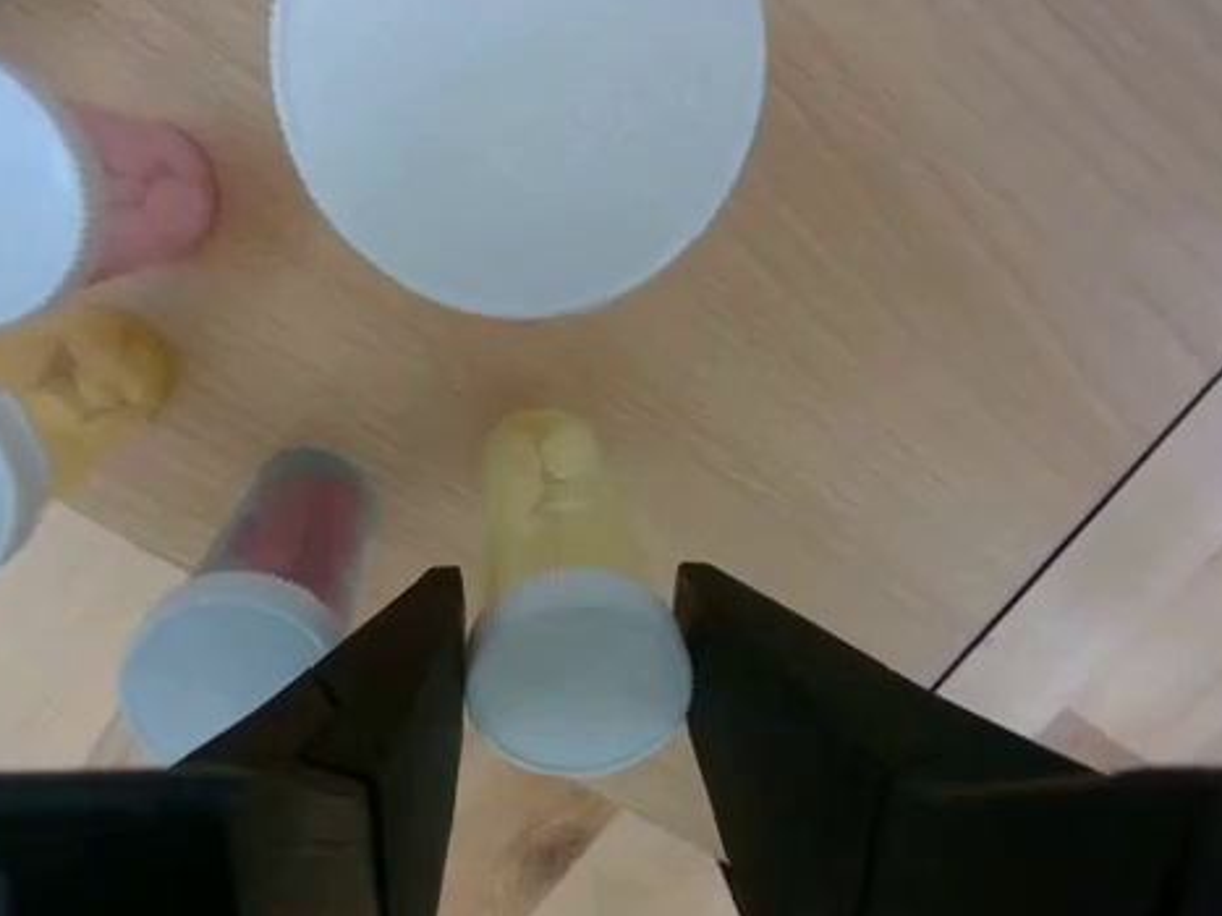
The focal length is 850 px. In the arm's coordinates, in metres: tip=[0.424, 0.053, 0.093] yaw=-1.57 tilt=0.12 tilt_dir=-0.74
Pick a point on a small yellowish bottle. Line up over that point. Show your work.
Small yellowish bottle: at (561, 503)
Going straight down, the gripper lands at: (568, 606)
Error right in the picture ≈ 0.001 m
Error up in the picture ≈ 0.011 m
Picture right, in the arm's axes = (cos(yaw), sin(yaw)) = (cos(-1.57), sin(-1.57)) = (0.001, -1.000)
Picture up, in the arm's axes = (-sin(yaw), cos(yaw)) = (1.000, 0.001)
Move = error right × picture right + error up × picture up = 0.001 × (0.001, -1.000) + 0.011 × (1.000, 0.001) = (0.011, -0.001) m
New position = tip + move = (0.424, 0.053) + (0.011, -0.001) = (0.435, 0.052) m
Distance to move = √(0.011² + (-0.001)²) = 0.011 m
Lined up before moving (within 0.02 m)? 0.011 < 0.02, so yes
